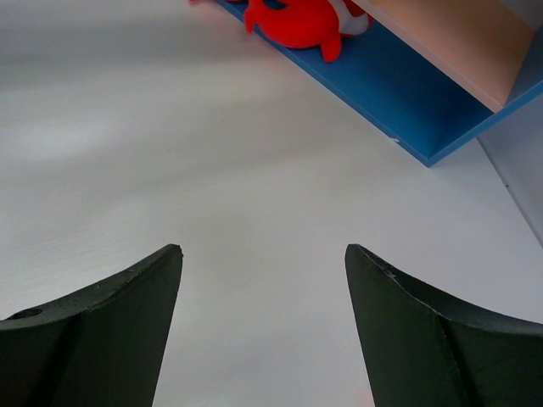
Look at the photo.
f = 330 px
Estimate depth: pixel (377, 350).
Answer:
107 millimetres.
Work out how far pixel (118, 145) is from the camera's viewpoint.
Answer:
391 millimetres.
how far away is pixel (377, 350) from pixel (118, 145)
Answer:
375 millimetres.
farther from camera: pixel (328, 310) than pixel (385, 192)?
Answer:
No.
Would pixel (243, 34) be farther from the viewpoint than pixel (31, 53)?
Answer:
Yes.
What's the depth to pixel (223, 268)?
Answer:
372 millimetres.
